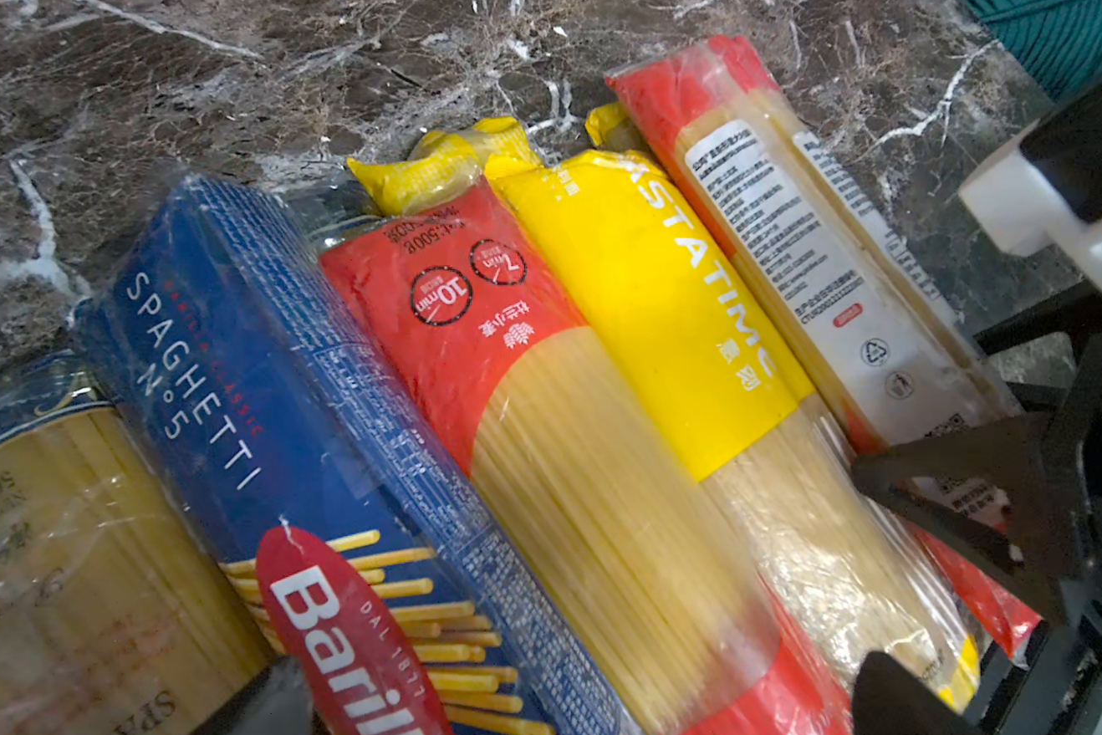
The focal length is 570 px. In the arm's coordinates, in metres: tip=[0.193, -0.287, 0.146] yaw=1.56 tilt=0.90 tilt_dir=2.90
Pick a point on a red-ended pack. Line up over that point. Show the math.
Red-ended pack: at (573, 442)
Where the gripper would land: (513, 665)
Error right in the picture ≈ 0.020 m
Error up in the picture ≈ 0.058 m
Picture right, in the arm's axes = (cos(yaw), sin(yaw)) = (cos(1.56), sin(1.56)) = (0.011, 1.000)
Picture up, in the arm's axes = (-sin(yaw), cos(yaw)) = (-1.000, 0.011)
Move = error right × picture right + error up × picture up = 0.020 × (0.011, 1.000) + 0.058 × (-1.000, 0.011) = (-0.058, 0.021) m
Target = tip + move = (0.193, -0.287) + (-0.058, 0.021) = (0.135, -0.266) m
Distance to move = √((-0.058)² + 0.021²) = 0.062 m
Lined up before moving (within 0.02 m)? 0.062 ≥ 0.02, so no
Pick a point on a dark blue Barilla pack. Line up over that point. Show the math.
Dark blue Barilla pack: at (311, 486)
Where the gripper would land: (513, 665)
Error right in the picture ≈ -0.053 m
Error up in the picture ≈ 0.040 m
Picture right, in the arm's axes = (cos(yaw), sin(yaw)) = (cos(1.56), sin(1.56)) = (0.011, 1.000)
Picture up, in the arm's axes = (-sin(yaw), cos(yaw)) = (-1.000, 0.011)
Move = error right × picture right + error up × picture up = -0.053 × (0.011, 1.000) + 0.040 × (-1.000, 0.011) = (-0.041, -0.053) m
Target = tip + move = (0.193, -0.287) + (-0.041, -0.053) = (0.152, -0.340) m
Distance to move = √((-0.041)² + (-0.053)²) = 0.067 m
Lined up before moving (within 0.02 m)? 0.067 ≥ 0.02, so no
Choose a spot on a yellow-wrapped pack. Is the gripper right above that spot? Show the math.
Yellow-wrapped pack: at (686, 293)
Where the gripper would land: (513, 665)
Error right in the picture ≈ 0.076 m
Error up in the picture ≈ 0.127 m
Picture right, in the arm's axes = (cos(yaw), sin(yaw)) = (cos(1.56), sin(1.56)) = (0.011, 1.000)
Picture up, in the arm's axes = (-sin(yaw), cos(yaw)) = (-1.000, 0.011)
Move = error right × picture right + error up × picture up = 0.076 × (0.011, 1.000) + 0.127 × (-1.000, 0.011) = (-0.126, 0.077) m
Target = tip + move = (0.193, -0.287) + (-0.126, 0.077) = (0.067, -0.210) m
Distance to move = √((-0.126)² + 0.077²) = 0.148 m
Lined up (within 0.02 m)? 0.148 ≥ 0.02, so no
